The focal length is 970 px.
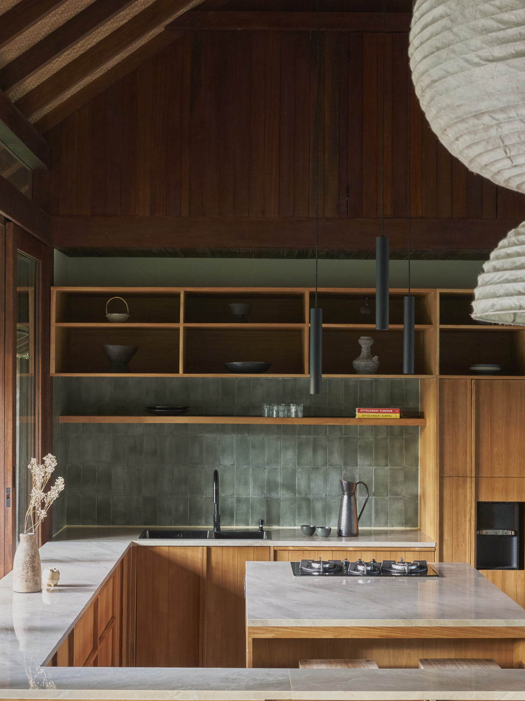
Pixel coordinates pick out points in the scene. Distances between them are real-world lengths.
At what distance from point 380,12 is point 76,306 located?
2658 millimetres

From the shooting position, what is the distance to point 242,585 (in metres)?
5.79

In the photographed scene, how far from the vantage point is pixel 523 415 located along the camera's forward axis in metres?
5.85

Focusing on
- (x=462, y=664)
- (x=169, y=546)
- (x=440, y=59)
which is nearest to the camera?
(x=440, y=59)

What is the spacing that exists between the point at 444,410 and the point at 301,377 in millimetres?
947

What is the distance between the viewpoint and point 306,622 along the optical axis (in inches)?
152

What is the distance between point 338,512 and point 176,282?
6.10ft

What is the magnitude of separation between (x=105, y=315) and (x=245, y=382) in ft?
3.35

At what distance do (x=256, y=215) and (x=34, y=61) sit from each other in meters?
1.76

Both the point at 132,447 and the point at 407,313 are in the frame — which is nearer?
the point at 407,313

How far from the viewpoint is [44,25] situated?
4524 millimetres

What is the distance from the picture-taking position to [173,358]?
250 inches

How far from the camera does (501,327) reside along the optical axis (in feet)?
21.2

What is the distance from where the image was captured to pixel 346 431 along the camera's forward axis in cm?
638

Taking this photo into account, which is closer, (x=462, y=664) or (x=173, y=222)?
(x=462, y=664)

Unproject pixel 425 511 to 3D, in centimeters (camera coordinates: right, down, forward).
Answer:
(105, 103, 615)

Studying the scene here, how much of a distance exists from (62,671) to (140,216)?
3.35 meters

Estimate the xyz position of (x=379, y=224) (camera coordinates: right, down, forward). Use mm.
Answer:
(715, -768, 5941)

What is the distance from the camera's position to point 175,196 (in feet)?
19.5

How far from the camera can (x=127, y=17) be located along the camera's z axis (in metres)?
5.21

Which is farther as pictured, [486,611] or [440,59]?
[486,611]

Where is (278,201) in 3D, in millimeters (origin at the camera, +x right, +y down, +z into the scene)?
(100, -914, 5982)

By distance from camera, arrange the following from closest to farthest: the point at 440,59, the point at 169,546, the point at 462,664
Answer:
the point at 440,59
the point at 462,664
the point at 169,546
